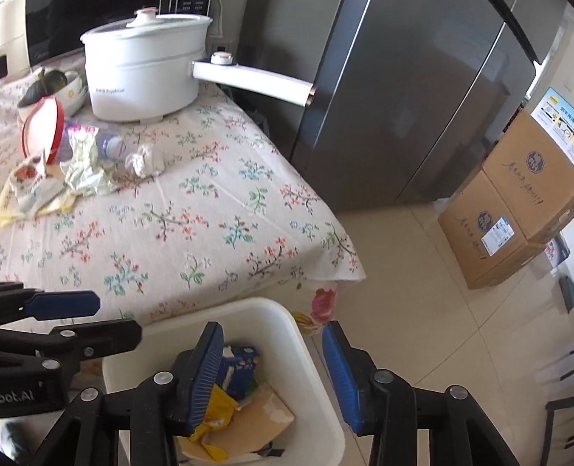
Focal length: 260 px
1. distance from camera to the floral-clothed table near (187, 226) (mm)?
Approximately 270 millimeters.
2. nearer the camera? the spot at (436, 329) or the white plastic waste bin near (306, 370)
It looks like the white plastic waste bin near (306, 370) is nearer.
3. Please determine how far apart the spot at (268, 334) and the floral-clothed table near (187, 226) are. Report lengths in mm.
Roughly 174 millimeters.
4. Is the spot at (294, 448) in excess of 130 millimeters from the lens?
yes
